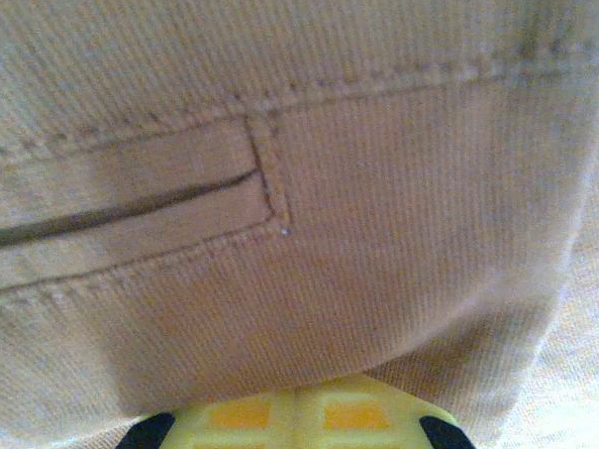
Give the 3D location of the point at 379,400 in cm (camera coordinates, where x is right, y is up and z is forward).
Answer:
(1.4, -3.1, 7.0)

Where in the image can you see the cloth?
[382,184]

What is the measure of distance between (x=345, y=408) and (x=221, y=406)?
0.022 meters

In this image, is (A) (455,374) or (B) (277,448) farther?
(A) (455,374)

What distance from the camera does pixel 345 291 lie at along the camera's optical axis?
0.060m

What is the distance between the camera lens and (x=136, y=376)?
0.198ft

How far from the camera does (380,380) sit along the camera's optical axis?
0.250ft

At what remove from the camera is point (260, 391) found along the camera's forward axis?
6.5 centimetres

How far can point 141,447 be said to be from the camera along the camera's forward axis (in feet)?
0.182

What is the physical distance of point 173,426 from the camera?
0.061m

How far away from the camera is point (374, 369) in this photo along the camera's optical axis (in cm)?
7.6

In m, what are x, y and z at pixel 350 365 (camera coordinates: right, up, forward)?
(0.008, -0.024, 0.067)

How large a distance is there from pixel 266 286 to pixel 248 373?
0.64 inches

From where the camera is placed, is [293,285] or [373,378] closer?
[293,285]

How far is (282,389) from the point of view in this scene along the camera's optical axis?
0.071 m

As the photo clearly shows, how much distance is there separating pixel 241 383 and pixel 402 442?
0.026m

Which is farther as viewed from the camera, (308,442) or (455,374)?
(455,374)
